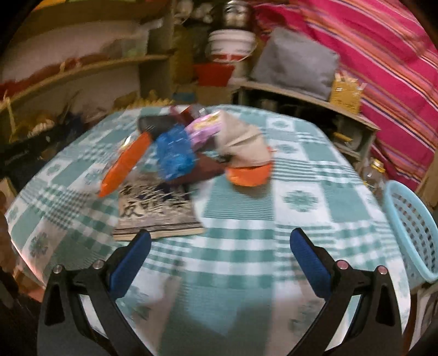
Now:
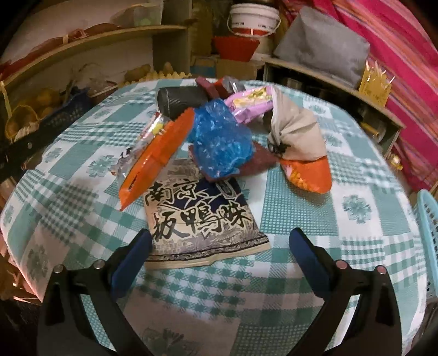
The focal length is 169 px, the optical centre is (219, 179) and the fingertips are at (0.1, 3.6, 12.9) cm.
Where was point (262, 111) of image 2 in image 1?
[215, 131]
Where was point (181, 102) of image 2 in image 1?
[155, 128]
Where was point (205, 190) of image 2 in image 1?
[162, 190]
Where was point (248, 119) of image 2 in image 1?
[205, 138]
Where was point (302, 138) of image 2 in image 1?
[245, 148]
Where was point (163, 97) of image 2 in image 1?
[143, 124]
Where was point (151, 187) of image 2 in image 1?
[124, 187]
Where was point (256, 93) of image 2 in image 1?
[212, 117]
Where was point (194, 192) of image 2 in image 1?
[153, 191]
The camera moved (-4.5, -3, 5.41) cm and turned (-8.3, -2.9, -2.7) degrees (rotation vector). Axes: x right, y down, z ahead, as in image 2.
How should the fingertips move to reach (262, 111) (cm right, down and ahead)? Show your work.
Match in image 1: (215, 131)
Lens distortion: too large to triangulate
Depth by eye: about 20.9 cm
Right of the camera: about 5.8 cm
Down from the camera: about -9.2 cm
Offset = (right, down, depth) - fingertips = (5.8, -9.2, 20.9) - (0.1, 3.6, 12.9) = (5.7, -12.8, 8.0) cm
Between the fingers? no
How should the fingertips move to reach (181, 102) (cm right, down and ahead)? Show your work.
Match in image 1: (155, 128)
Lens distortion: too large to triangulate
Depth by eye: about 22.9 cm
Right of the camera: about -5.7 cm
Down from the camera: about -11.5 cm
Offset = (right, down, depth) - fingertips = (-5.7, -11.5, 22.9) - (0.1, 3.6, 12.9) = (-5.8, -15.1, 10.0) cm
Between the fingers? no
